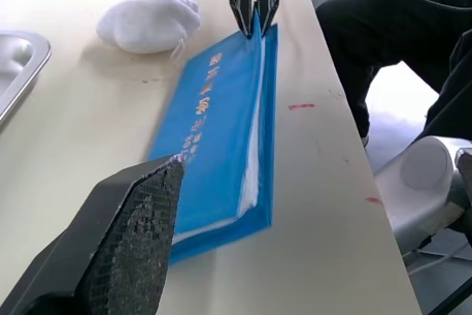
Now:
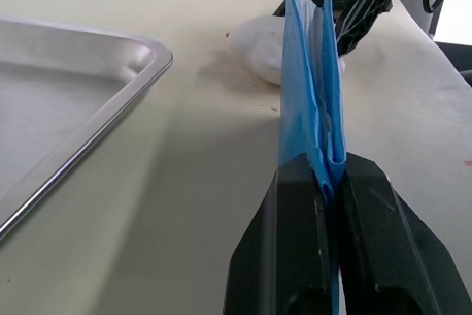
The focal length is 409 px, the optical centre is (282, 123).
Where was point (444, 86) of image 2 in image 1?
[297, 35]
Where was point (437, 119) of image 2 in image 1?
[280, 69]
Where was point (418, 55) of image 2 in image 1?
[285, 3]
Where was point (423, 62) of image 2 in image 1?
[286, 11]
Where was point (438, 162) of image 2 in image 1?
hidden
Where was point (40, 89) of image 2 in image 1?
out of view
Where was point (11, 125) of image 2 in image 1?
out of view
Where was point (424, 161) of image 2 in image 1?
hidden
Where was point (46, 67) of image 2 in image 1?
out of view
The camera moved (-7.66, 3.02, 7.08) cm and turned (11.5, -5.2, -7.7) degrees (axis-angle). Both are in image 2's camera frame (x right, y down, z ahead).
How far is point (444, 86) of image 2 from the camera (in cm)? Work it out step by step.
Same point in image 1: (297, 35)
Lens distortion: small
Without the rotation = (297, 35) rotated by (-11.5, 5.2, 7.7) degrees = (340, 123)
Shift in x = 340 - 444 = -104 px
Pixels from centre = 340 - 282 = 58 px
Depth = (focal length × move right - pixels from centre × move ahead) / shift = (409 × (-7.66) - 58 × 7.08) / (-104) = (-3132.94 - 410.64) / (-104) = -3543.58 / (-104) = 34.1 cm
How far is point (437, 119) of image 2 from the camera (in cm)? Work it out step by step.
Same point in image 1: (280, 69)
Lens distortion: small
Without the rotation = (280, 69) rotated by (-11.5, 5.2, 7.7) degrees = (319, 154)
Shift in x = 319 - 437 = -118 px
Pixels from centre = 319 - 282 = 37 px
Depth = (focal length × move right - pixels from centre × move ahead) / shift = (409 × (-7.66) - 37 × 7.08) / (-118) = (-3132.94 - 261.96) / (-118) = -3394.9 / (-118) = 28.8 cm
